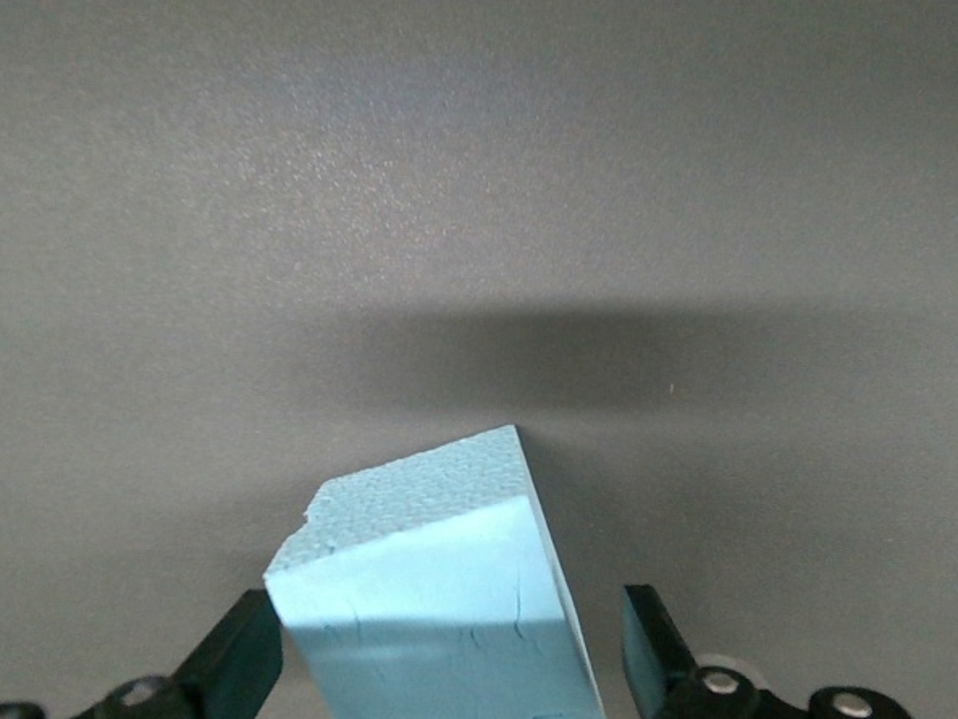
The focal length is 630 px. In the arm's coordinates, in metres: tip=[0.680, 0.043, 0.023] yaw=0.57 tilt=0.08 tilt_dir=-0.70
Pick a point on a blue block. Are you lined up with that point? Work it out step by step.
Blue block: at (441, 632)
Going straight down, the gripper lands at: (453, 631)
Error right in the image: about -0.001 m
Error up in the image: about 0.021 m
Image right, in the arm's axes = (cos(yaw), sin(yaw)) = (cos(0.57), sin(0.57)) = (0.842, 0.540)
Image up, in the arm's axes = (-sin(yaw), cos(yaw)) = (-0.540, 0.842)
Move = error right * image right + error up * image up = -0.001 * (0.842, 0.540) + 0.021 * (-0.540, 0.842) = (-0.012, 0.017) m
New position = tip + move = (0.680, 0.043) + (-0.012, 0.017) = (0.668, 0.060) m
Distance to move = sqrt((-0.012)^2 + 0.017^2) = 0.021 m
Lined up (within 0.02 m)? 0.021 >= 0.02, so no
